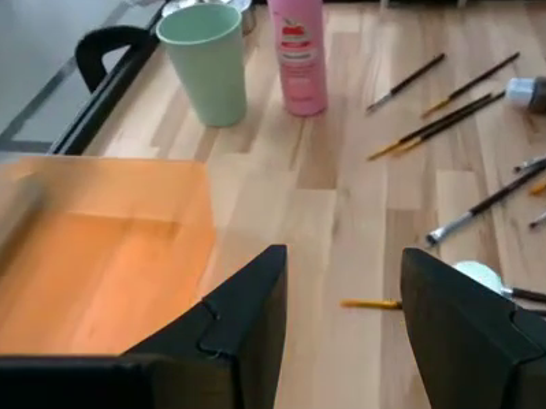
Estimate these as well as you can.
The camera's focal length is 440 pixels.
Seen from the camera, the surface at x=230, y=67 lies at a depth of 0.44 m.
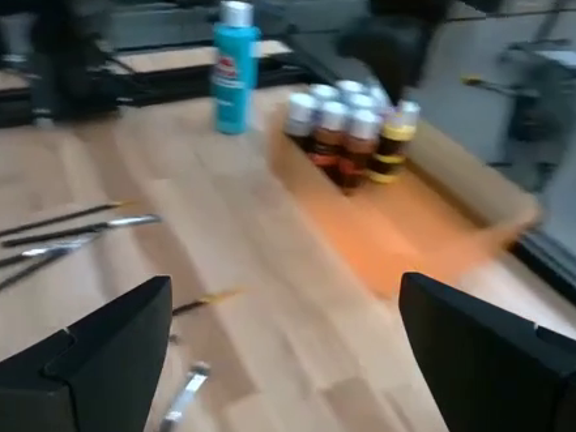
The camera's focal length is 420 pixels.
Seen from the camera, the surface at x=483, y=128 lies at a depth of 2.49 m.
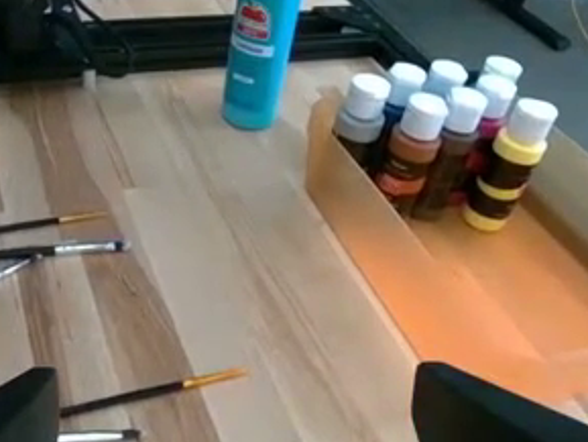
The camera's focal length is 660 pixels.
Seen from the camera, the surface at x=155, y=41 lies at a depth of 0.65 m.
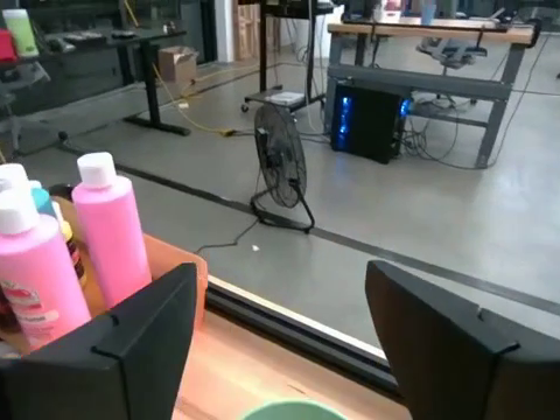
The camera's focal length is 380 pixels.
Seen from the camera, the surface at x=8, y=145 lies at a depth of 2.68 m.
